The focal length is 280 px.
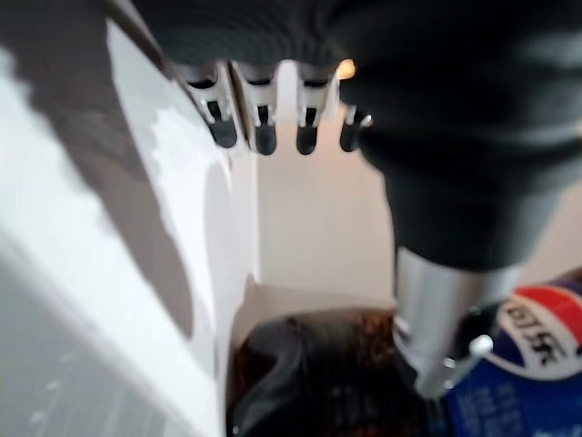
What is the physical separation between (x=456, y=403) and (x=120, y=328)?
130 millimetres

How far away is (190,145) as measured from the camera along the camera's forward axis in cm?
13.8

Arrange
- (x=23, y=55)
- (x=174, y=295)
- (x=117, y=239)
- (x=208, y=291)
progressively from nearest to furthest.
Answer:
(x=23, y=55)
(x=117, y=239)
(x=174, y=295)
(x=208, y=291)

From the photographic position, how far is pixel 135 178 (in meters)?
0.084

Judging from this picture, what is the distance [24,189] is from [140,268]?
3.8cm

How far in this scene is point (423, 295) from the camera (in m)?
0.073

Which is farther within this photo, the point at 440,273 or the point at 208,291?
the point at 208,291

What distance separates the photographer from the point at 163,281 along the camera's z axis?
0.095m

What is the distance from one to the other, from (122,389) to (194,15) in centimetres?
8.8

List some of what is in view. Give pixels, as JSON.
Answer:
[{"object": "dark bottle", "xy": [318, 372]}]

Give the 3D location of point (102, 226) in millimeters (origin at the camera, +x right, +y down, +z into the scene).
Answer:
(-46, -2, 67)

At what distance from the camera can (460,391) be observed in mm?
122

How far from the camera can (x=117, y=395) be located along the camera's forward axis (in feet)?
0.217

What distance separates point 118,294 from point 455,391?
0.439 ft

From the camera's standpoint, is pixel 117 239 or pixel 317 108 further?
pixel 317 108

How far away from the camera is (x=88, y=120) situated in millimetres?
66

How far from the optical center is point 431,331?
78 millimetres

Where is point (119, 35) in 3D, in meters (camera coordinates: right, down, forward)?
(-0.051, -0.057, 0.082)
